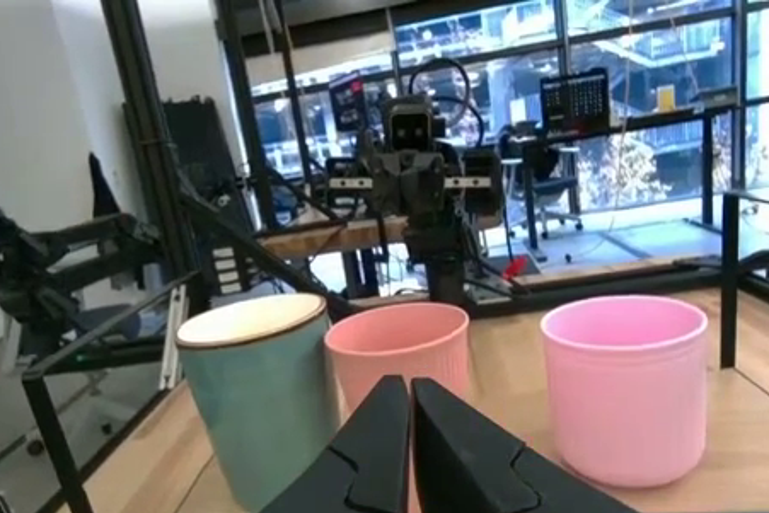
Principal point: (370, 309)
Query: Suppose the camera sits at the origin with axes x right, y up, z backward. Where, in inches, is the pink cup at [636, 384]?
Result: (5.3, -1.5, -10.9)
